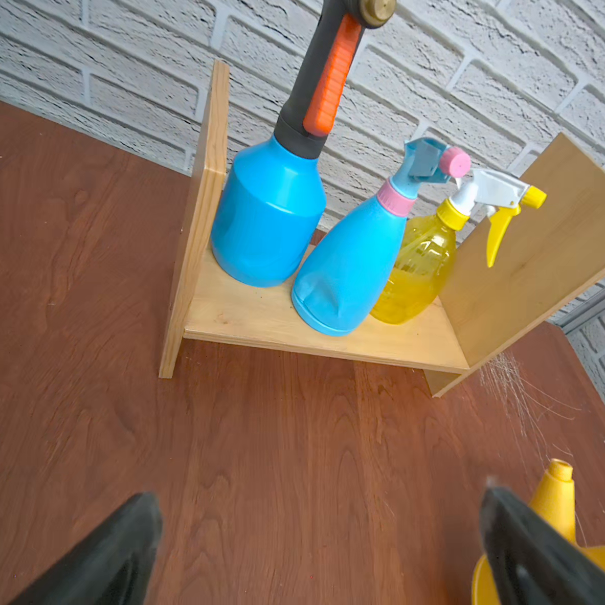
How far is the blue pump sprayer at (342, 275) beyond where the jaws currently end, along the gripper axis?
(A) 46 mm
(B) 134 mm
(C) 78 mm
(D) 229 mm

(D)

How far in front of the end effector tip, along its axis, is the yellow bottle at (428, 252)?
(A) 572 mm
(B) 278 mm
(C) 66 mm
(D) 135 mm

(B)

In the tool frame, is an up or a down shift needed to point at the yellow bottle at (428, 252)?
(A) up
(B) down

(B)

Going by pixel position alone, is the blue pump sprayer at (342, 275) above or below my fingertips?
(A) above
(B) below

(A)

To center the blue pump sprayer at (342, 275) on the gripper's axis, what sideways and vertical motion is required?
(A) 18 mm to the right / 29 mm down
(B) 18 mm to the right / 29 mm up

(A)

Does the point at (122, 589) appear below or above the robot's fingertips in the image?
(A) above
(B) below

(B)

